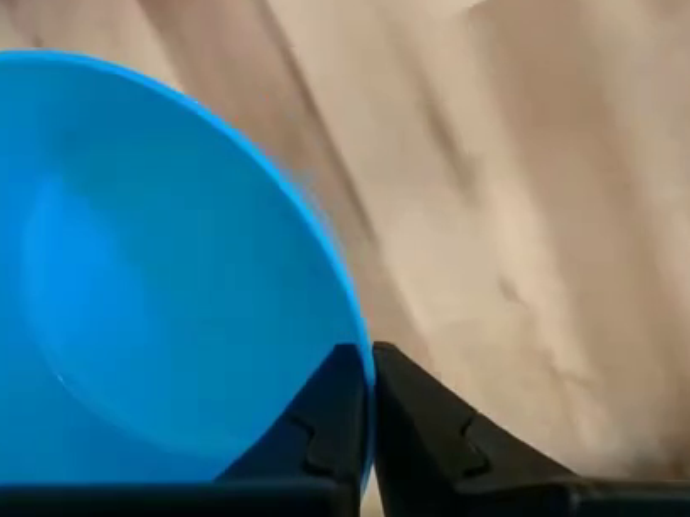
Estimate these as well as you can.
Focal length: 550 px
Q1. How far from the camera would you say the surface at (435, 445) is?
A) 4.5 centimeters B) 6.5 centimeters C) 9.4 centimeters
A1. B) 6.5 centimeters

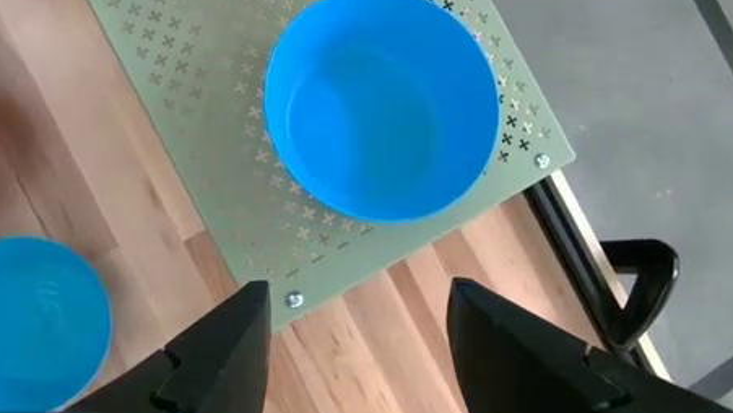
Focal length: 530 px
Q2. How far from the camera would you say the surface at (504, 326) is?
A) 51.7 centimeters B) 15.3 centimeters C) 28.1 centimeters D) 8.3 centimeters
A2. D) 8.3 centimeters

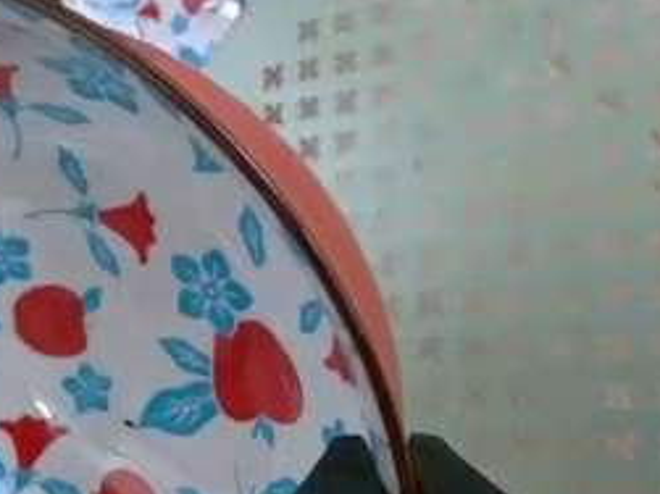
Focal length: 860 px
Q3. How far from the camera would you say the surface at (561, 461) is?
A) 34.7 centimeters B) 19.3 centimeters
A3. B) 19.3 centimeters

